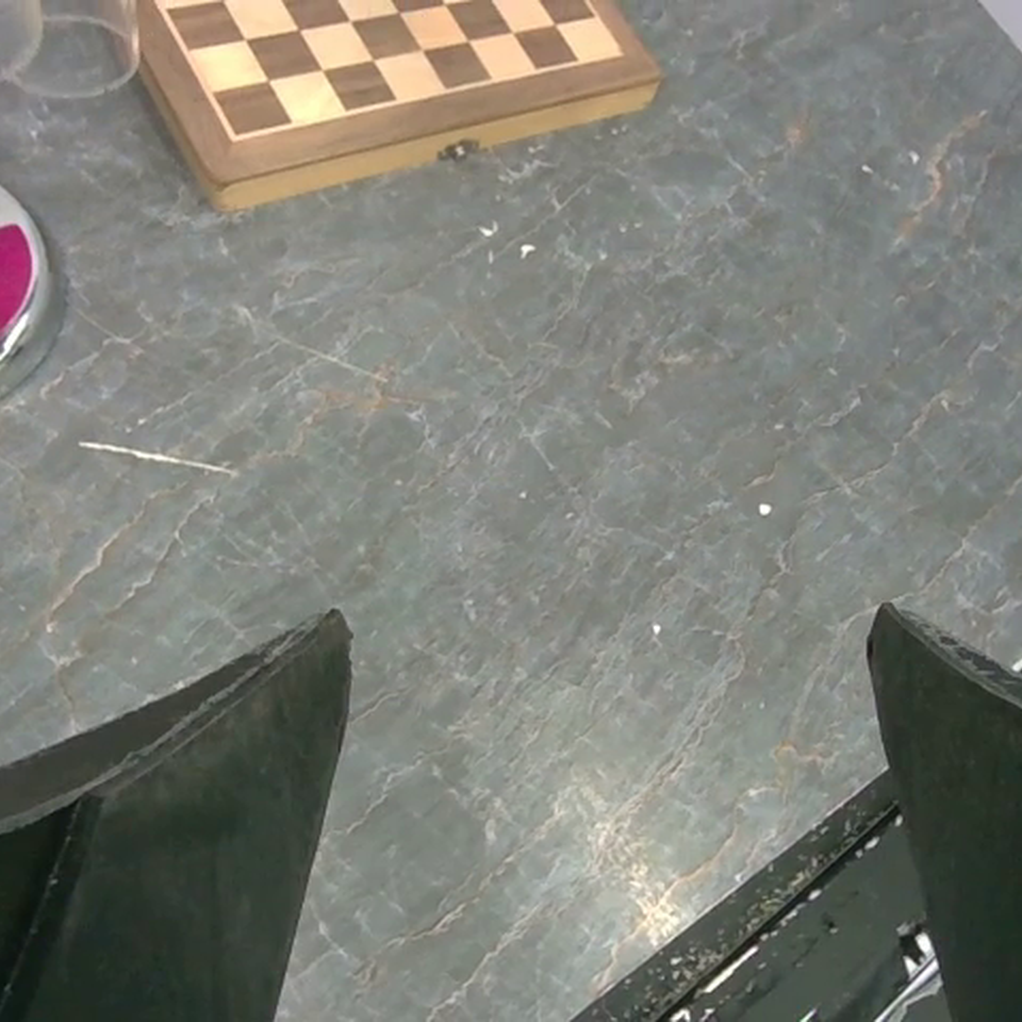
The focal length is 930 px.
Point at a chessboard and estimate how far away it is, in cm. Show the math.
Pixel: (318, 94)
Endpoints: (156, 104), (648, 104)
Apparent size = 648 - 156 = 492 px
Actual size: about 29.0 cm
Distance = focal length * actual size / apparent size = 930 * 29.0 / 492 = 54.8 cm
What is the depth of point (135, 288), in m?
0.457
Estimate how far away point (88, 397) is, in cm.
43.1
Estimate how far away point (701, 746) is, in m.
0.455
